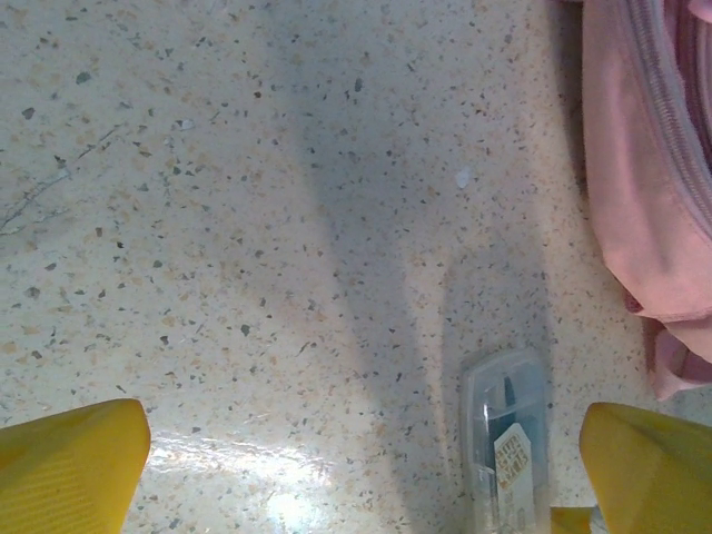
**Question:** What distance is point (466,353) from the camera at? Answer in cm.
**Answer:** 21.0

**Question:** How far would I have to move to get from point (40,345) to point (595,456) in a straight line? Answer in cm.
**Answer:** 15.6

**Question:** What's the depth of point (206,237) in this frame? Answer in cm.
**Answer:** 15.3

